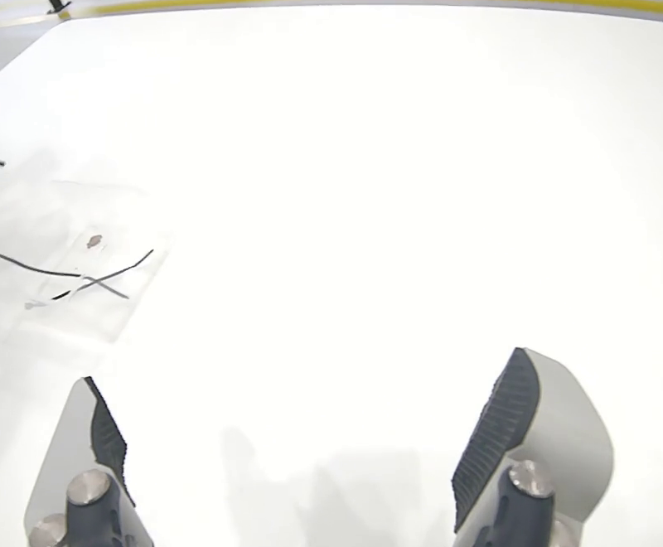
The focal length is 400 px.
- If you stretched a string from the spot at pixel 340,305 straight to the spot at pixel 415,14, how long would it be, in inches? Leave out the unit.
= 13.4
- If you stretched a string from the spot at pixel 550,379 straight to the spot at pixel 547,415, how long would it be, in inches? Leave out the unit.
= 0.4
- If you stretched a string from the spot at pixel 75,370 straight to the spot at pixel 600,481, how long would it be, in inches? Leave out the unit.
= 10.7
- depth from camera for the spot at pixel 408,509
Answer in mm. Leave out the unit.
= 168
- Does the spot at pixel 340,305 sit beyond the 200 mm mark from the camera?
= Yes.
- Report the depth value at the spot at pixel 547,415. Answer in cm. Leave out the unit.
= 8.0
